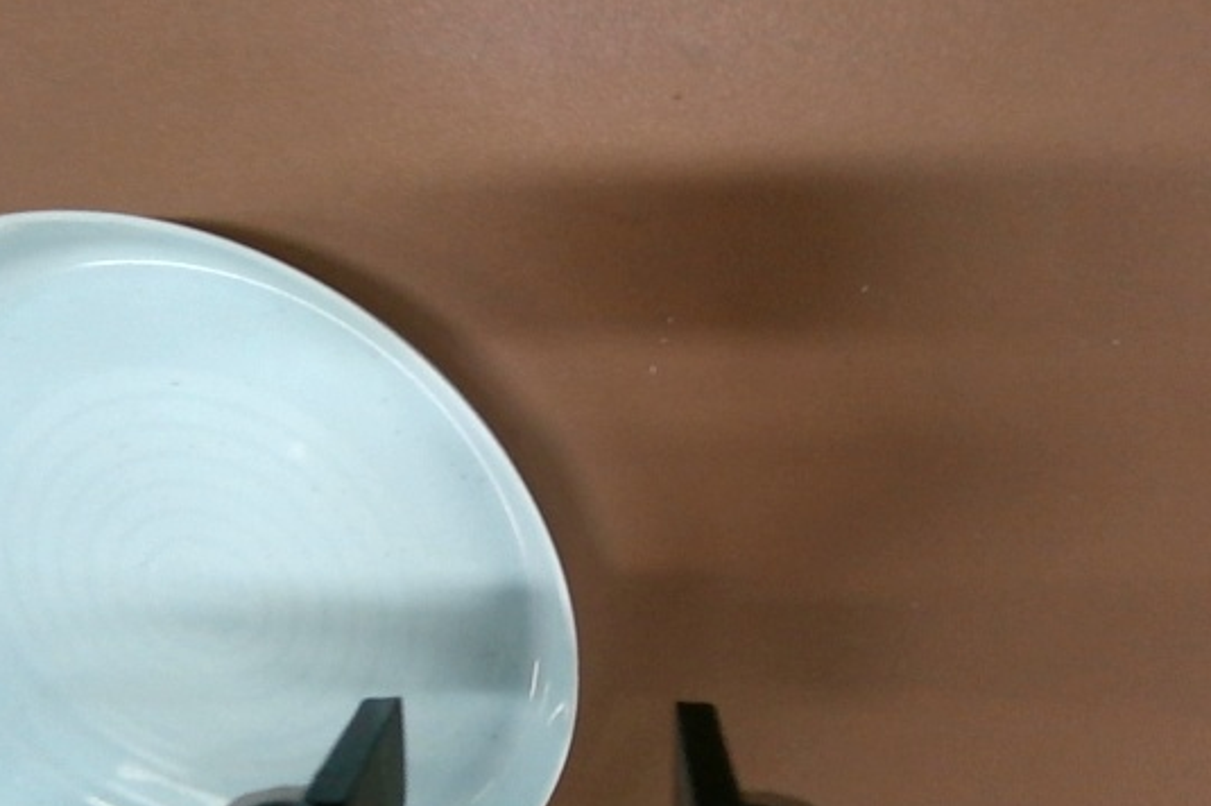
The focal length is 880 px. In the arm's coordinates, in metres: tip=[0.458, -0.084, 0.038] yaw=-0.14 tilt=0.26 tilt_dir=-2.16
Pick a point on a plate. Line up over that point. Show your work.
Plate: pixel (191, 515)
Going straight down, the gripper lands at: (566, 658)
Offset right in the picture: about -0.088 m
Offset up in the picture: about 0.026 m
Picture right, in the arm's axes = (cos(yaw), sin(yaw)) = (cos(-0.14), sin(-0.14)) = (0.990, -0.140)
Picture up, in the arm's axes = (-sin(yaw), cos(yaw)) = (0.140, 0.990)
Move = offset right * picture right + offset up * picture up = -0.088 * (0.990, -0.140) + 0.026 * (0.140, 0.990) = (-0.083, 0.038) m
Target = tip + move = (0.458, -0.084) + (-0.083, 0.038) = (0.375, -0.046) m
Length of the move = sqrt((-0.083)^2 + 0.038^2) = 0.091 m
Lined up before the move (within 0.02 m)? 0.091 >= 0.02, so no
